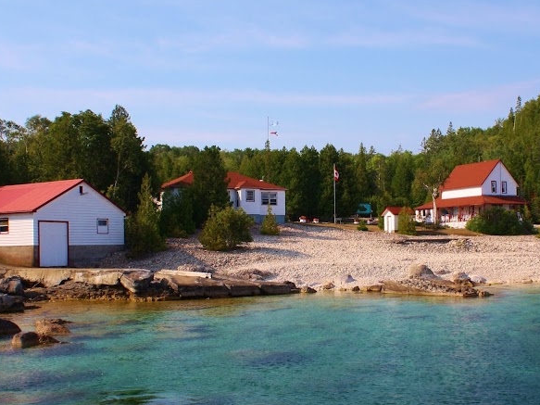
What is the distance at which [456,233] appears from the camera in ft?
172

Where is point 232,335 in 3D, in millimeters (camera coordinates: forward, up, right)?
(19307, -3751, -1030)

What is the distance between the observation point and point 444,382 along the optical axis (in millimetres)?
13932

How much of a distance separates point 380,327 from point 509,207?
45.8m

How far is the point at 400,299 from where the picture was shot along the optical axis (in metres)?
26.2

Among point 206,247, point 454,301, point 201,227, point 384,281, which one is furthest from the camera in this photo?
point 201,227

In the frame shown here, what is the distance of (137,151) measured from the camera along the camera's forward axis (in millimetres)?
47038

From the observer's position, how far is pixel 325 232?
4934 centimetres

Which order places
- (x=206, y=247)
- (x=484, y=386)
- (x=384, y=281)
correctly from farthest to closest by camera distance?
(x=206, y=247) > (x=384, y=281) > (x=484, y=386)

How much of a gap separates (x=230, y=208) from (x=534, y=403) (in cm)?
2940

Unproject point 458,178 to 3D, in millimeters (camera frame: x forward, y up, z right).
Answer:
(66639, 2385, 18634)

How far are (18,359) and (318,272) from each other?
58.0 ft

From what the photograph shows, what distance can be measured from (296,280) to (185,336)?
12.5m

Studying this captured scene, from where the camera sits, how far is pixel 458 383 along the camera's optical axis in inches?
544

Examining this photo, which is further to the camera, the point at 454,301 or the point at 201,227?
the point at 201,227

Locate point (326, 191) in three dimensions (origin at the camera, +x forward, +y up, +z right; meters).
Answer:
(65.97, 1.07, 5.50)

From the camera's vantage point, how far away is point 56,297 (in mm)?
29299

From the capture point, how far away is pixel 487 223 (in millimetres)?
53076

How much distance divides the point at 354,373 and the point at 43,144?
156 ft

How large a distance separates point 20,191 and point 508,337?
1140 inches

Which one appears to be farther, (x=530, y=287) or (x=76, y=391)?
(x=530, y=287)

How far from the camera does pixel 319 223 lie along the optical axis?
5822 centimetres

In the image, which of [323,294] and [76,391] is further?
[323,294]
